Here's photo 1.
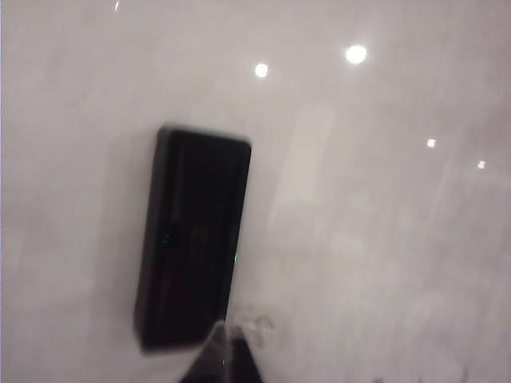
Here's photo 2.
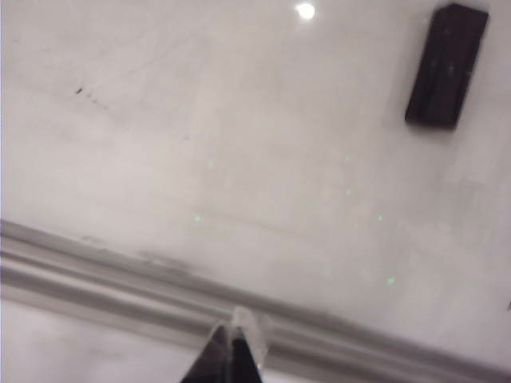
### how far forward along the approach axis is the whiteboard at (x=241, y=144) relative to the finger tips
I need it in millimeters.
318 mm

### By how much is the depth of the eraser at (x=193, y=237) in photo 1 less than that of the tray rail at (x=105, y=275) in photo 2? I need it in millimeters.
203 mm

